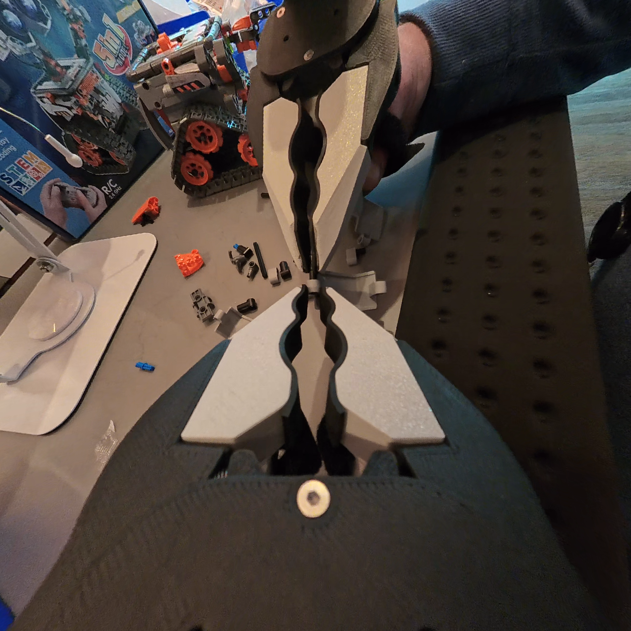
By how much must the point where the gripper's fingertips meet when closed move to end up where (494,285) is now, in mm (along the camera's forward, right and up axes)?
(7, 107, 3)

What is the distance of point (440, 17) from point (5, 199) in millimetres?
461

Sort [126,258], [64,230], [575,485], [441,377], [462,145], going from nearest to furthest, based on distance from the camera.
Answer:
[441,377] < [575,485] < [462,145] < [126,258] < [64,230]

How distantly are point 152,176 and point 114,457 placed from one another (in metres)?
0.460

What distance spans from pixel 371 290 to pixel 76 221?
41.9 centimetres

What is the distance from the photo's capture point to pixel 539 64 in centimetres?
18.8

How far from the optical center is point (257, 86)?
0.161 metres

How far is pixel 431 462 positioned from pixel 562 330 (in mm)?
133

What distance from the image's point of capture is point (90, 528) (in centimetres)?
4.9

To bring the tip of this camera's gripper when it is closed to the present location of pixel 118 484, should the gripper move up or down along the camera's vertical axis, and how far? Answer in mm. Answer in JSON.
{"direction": "down", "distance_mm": 51}

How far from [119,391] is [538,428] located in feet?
0.938

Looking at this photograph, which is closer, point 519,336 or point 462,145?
point 519,336

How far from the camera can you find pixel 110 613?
3.7cm

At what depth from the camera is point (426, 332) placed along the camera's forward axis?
15.6 cm

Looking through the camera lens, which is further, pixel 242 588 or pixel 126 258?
pixel 126 258

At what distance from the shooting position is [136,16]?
36.3cm

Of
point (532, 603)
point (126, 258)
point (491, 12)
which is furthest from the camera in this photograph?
point (126, 258)

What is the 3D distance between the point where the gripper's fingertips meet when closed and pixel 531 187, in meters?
0.171

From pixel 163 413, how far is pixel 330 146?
0.453 feet

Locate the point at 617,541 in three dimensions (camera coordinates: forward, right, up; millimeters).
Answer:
(100, 115, -86)

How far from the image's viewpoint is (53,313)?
0.281m

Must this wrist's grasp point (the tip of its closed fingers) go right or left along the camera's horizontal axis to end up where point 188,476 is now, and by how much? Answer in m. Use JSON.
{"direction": "left", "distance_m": 0.027}

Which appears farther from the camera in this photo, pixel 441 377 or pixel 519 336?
pixel 519 336

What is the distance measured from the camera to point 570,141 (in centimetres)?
19.7

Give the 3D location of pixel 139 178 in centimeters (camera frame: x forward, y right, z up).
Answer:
(40.8, -27.2, 21.1)

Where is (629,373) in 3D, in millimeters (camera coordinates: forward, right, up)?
(124, 147, -27)

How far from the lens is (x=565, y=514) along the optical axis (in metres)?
0.107
